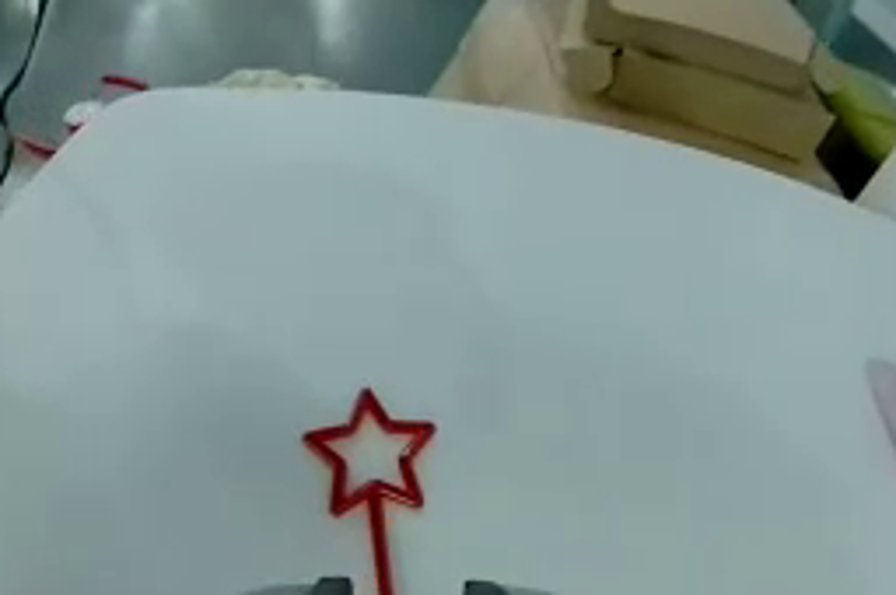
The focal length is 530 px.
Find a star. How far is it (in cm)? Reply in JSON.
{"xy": [369, 432], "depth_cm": 18.7}
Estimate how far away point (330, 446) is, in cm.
18.3
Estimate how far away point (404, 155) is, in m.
0.272
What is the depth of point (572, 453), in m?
0.188
